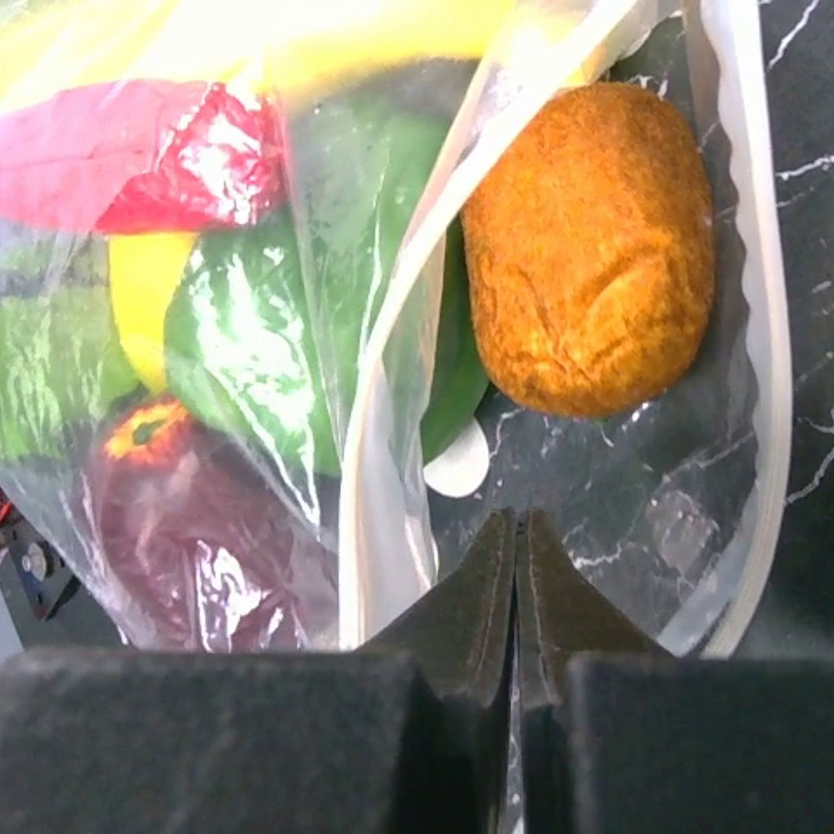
- Should the gripper move right or left so that it ends up closer to the bag near (214, 381)?
- Left
- When the brown fruit near (588, 212) is moved to the bag near (214, 381), is the motion up or down in the image?
- Down
- Left or right: which way does the bag near (214, 381) travel to reach the brown fruit near (588, 212) in this shot?
- Right
